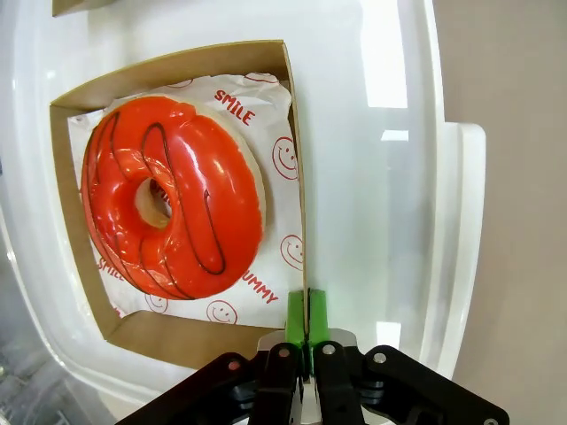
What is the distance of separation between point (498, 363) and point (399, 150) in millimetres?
145

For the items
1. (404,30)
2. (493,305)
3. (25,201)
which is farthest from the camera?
(25,201)

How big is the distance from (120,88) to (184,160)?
0.065 meters

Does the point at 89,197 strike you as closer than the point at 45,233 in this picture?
Yes

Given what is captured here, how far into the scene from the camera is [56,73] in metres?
0.149

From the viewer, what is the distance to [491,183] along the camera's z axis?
0.416 feet

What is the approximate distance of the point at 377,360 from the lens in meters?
0.095

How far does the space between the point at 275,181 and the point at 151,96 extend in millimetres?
64

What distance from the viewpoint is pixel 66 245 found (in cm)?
19.4

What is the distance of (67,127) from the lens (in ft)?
0.459

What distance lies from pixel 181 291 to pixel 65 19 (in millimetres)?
187

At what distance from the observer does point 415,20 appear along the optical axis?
4.29 inches

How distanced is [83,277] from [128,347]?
0.049m

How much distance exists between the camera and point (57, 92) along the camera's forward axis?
0.153 meters

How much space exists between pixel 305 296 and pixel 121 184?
90 millimetres

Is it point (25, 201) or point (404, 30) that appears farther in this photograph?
point (25, 201)

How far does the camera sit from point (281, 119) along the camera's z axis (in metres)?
0.125

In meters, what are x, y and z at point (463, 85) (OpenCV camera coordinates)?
(0.076, -0.063, 0.116)

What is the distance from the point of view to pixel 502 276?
13.9 cm

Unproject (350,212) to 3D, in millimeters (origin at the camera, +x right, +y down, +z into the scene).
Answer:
(27, -7, 141)

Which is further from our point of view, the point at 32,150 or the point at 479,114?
the point at 32,150

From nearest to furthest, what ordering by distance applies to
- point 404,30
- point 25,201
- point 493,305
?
point 404,30, point 493,305, point 25,201

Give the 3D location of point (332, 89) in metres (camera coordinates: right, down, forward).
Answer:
(0.018, -0.058, 0.124)
